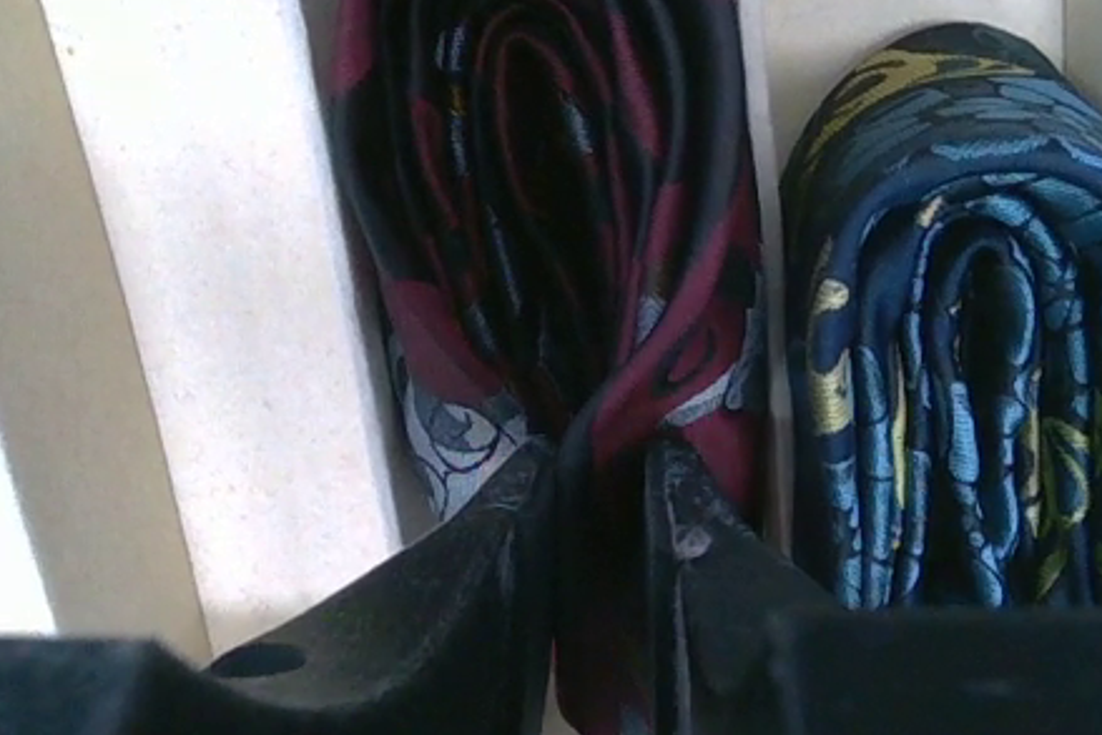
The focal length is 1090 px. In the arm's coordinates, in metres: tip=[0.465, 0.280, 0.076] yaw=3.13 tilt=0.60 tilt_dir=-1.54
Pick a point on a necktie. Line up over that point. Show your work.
Necktie: at (1010, 364)
Spot straight below the gripper: (597, 460)
Gap right in the picture ≈ 0.058 m
Gap up in the picture ≈ 0.011 m
Picture right, in the arm's axes = (cos(yaw), sin(yaw)) = (cos(3.13), sin(3.13)) = (-1.000, 0.012)
Picture up, in the arm's axes = (-sin(yaw), cos(yaw)) = (-0.012, -1.000)
Move = gap right × picture right + gap up × picture up = 0.058 × (-1.000, 0.012) + 0.011 × (-0.012, -1.000) = (-0.058, -0.010) m
New position = tip + move = (0.465, 0.280) + (-0.058, -0.010) = (0.407, 0.270) m
Distance to move = √((-0.058)² + (-0.010)²) = 0.059 m
Already lined up (within 0.02 m)? 0.059 ≥ 0.02, so no
